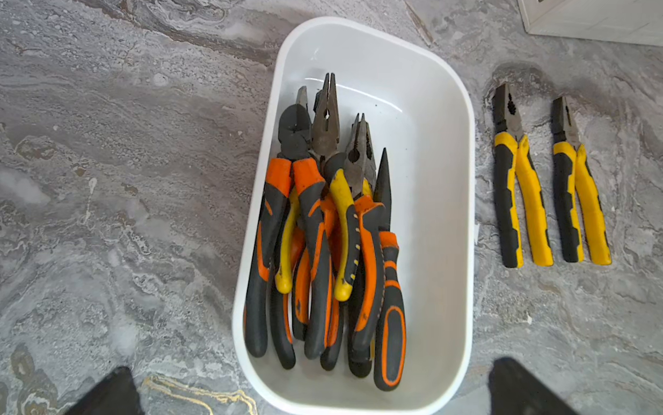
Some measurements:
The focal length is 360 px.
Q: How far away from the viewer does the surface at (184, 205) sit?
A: 259 mm
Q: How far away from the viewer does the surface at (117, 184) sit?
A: 245 mm
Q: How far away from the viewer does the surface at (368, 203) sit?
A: 257 mm
